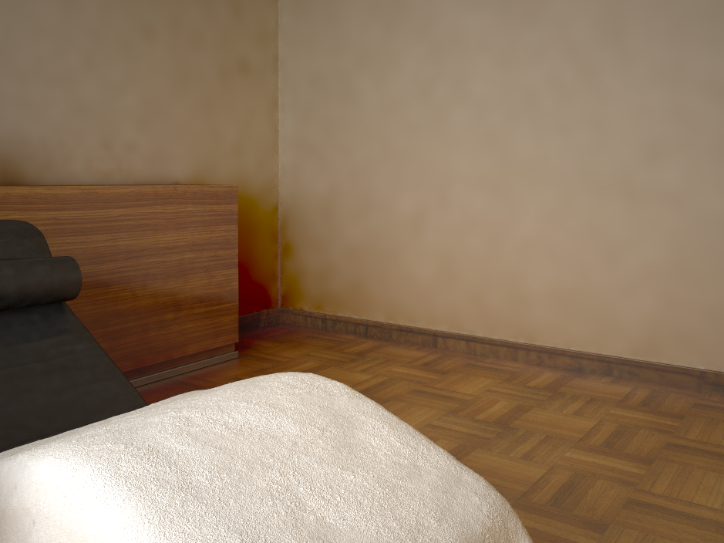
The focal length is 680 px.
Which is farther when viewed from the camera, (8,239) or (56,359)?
(8,239)

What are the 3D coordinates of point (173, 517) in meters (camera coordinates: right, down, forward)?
(-0.26, 0.33, 0.96)

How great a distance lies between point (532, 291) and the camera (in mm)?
3449

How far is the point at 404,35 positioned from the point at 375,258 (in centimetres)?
128

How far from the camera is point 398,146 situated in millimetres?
3809

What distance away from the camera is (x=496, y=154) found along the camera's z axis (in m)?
3.47

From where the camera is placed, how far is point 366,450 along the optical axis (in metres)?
1.24

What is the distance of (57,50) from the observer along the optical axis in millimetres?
3067

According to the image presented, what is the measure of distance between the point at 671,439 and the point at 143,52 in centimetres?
298

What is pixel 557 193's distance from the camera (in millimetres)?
3313

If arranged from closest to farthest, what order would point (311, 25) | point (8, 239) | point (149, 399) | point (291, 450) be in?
point (291, 450) → point (8, 239) → point (149, 399) → point (311, 25)

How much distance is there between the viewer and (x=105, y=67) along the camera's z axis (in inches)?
129

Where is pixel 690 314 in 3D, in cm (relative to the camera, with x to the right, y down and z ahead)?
(145, 19, 303)

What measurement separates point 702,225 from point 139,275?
2.48 m

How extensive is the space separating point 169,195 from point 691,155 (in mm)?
2346

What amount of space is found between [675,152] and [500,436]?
150 centimetres

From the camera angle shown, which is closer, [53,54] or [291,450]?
[291,450]

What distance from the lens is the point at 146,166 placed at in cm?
353

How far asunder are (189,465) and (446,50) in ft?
9.81

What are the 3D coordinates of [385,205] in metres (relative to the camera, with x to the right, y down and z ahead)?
(0.13, -0.38, 3.91)

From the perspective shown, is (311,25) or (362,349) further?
(311,25)

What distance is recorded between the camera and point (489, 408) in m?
2.83

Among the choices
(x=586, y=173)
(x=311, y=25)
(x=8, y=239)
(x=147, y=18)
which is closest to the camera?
(x=8, y=239)
